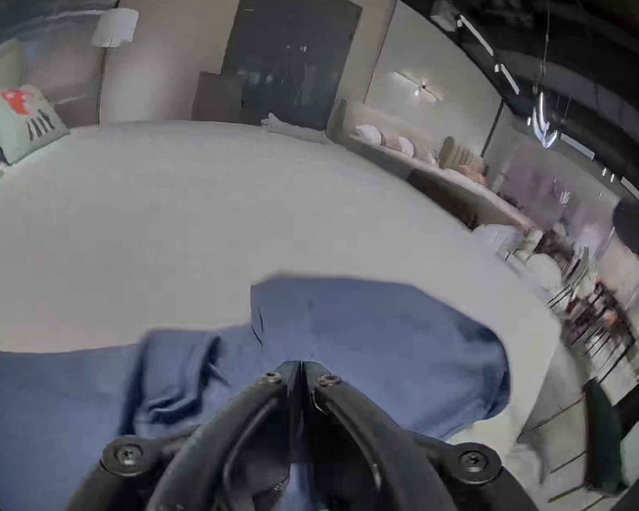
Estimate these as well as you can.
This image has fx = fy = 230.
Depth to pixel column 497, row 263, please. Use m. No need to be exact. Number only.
0.5

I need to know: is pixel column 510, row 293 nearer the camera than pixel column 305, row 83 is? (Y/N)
Y

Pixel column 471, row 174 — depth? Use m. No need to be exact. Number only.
4.0

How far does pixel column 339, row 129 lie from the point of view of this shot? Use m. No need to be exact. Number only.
2.8

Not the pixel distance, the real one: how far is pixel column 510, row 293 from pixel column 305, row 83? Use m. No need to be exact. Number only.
3.0

